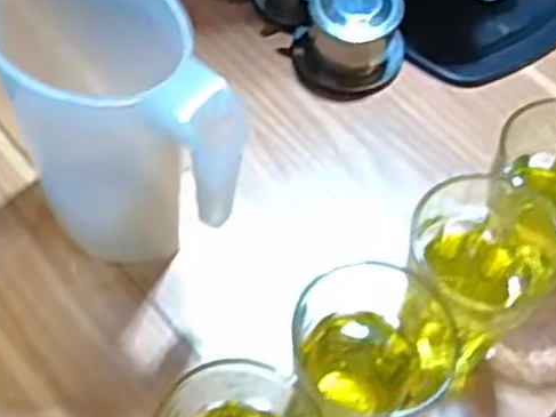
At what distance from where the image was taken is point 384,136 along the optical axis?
2.189ft

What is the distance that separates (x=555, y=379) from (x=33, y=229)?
0.384m

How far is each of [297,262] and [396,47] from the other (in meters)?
0.210

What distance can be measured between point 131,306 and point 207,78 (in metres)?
0.221

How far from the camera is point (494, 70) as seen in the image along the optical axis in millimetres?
692

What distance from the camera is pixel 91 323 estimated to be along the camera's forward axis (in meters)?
0.576

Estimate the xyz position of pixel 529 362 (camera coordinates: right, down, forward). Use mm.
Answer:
(169, 104, 584)

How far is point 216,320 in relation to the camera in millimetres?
592

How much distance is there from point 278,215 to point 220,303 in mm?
85

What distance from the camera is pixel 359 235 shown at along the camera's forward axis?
0.630 m

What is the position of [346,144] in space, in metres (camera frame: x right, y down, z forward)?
(0.054, -0.052, 0.663)

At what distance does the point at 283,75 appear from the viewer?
27.29 inches

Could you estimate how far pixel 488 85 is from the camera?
2.277 ft

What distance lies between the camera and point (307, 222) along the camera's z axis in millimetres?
636

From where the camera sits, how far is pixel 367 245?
628mm

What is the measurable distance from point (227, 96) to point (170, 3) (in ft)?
0.216

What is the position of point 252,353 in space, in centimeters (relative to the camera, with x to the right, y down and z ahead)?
(-1.9, 10.1, 58.3)

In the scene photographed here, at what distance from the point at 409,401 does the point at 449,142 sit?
242mm
